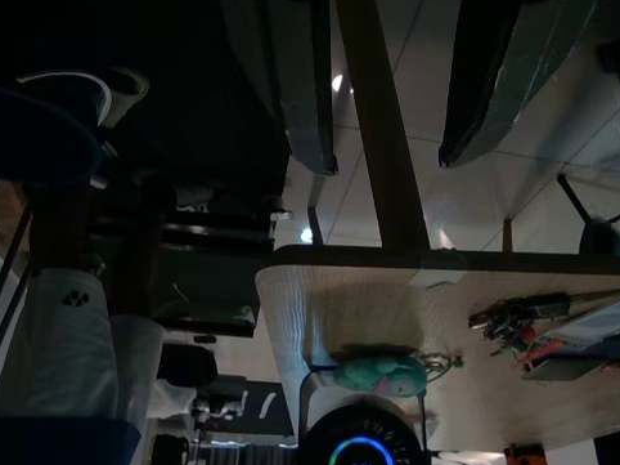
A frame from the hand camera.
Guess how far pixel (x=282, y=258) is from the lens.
From the viewpoint of this photo, pixel (x=282, y=258) is 0.353 metres away.
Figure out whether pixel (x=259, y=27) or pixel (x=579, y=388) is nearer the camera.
From the camera's viewpoint, the closer of pixel (x=579, y=388) and pixel (x=259, y=27) is pixel (x=259, y=27).
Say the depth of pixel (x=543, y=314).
From the lens, pixel (x=543, y=314) is about 0.419 metres away.
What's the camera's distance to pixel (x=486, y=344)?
The image puts pixel (x=486, y=344) at a depth of 0.507 metres.
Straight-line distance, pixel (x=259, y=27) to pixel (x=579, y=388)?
The vector from pixel (x=259, y=27) to pixel (x=579, y=388) has a length of 0.766 metres.
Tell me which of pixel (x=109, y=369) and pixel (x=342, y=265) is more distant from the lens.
When pixel (x=109, y=369) and pixel (x=342, y=265) are compared by camera distance, the farther is pixel (x=109, y=369).
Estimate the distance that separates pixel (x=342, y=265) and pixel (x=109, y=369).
From pixel (x=342, y=265) to pixel (x=109, y=369) it is 0.825 metres.
